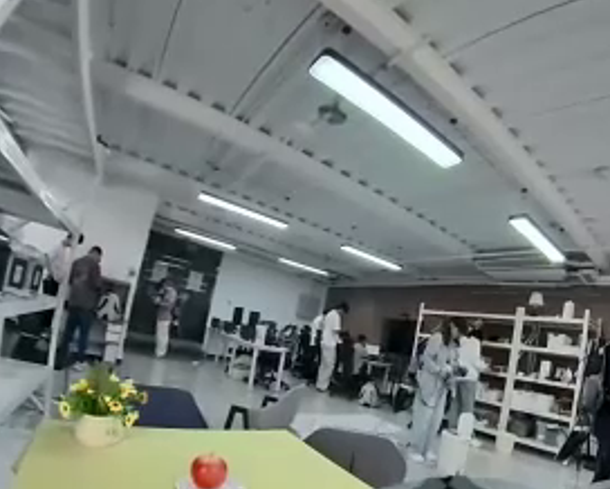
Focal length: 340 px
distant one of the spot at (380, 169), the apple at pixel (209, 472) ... the spot at (380, 169)
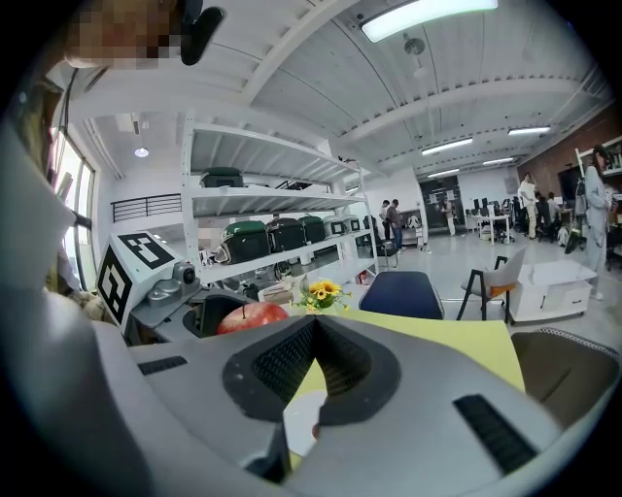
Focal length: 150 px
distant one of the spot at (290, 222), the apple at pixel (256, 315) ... the spot at (290, 222)
